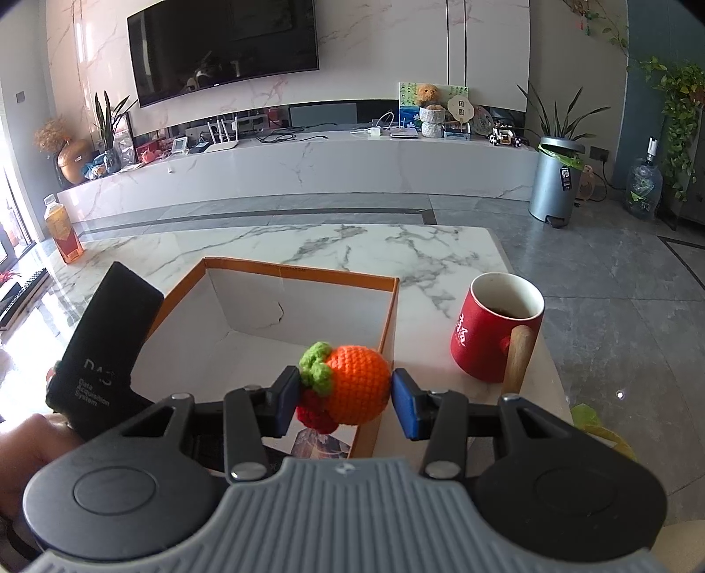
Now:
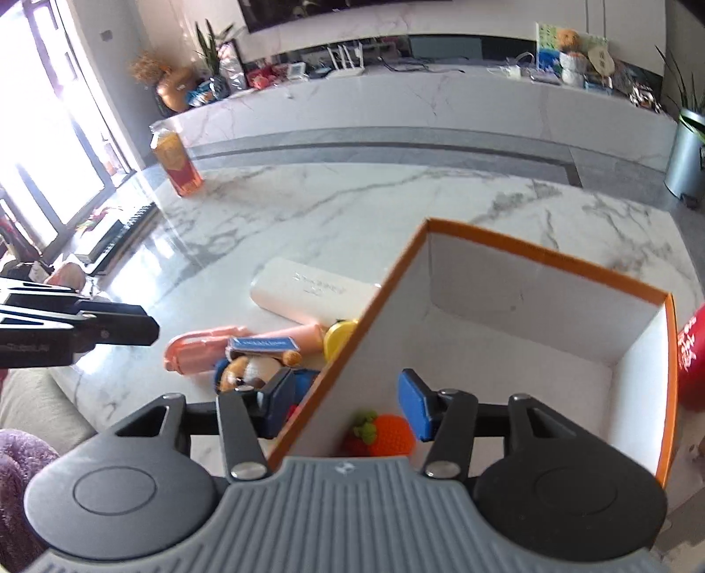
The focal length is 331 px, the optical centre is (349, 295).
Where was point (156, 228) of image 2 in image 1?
[47, 290]
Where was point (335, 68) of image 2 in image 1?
[213, 142]
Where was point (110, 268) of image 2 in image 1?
[10, 324]
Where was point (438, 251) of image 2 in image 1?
[217, 283]
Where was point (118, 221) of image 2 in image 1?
[17, 284]
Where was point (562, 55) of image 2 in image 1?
[421, 110]
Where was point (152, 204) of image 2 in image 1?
[44, 269]
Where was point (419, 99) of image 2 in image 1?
[285, 167]
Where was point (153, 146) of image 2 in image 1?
[45, 218]
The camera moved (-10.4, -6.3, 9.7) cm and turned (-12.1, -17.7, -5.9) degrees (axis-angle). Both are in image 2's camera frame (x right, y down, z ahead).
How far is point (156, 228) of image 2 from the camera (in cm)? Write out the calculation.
Same point in image 1: (47, 290)
Lens distortion: too large to triangulate
Depth ≈ 57.4 cm
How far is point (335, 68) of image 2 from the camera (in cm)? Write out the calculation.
Same point in image 1: (213, 142)
Lens distortion: too large to triangulate
Depth ≈ 154.8 cm
